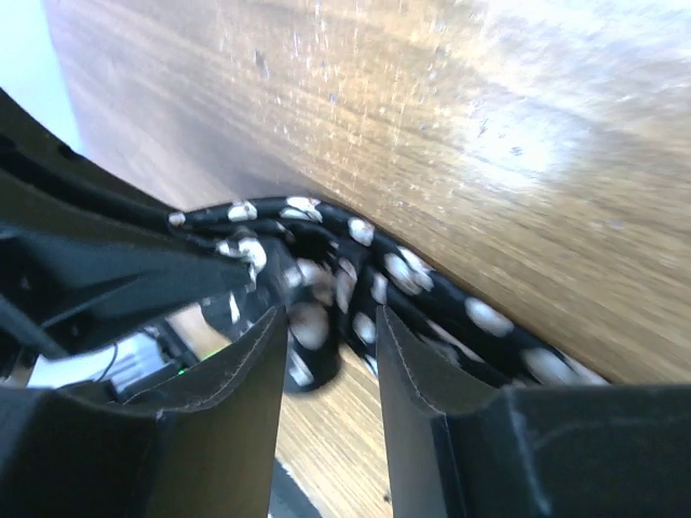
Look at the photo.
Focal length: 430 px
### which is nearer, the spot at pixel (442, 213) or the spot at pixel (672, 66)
The spot at pixel (672, 66)

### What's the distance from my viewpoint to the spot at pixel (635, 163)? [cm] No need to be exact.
Approx. 9 cm

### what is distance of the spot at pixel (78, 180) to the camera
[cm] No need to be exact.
Approx. 16 cm

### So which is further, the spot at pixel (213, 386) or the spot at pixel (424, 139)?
The spot at pixel (424, 139)

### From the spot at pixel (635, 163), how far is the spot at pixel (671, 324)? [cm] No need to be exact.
Approx. 4 cm

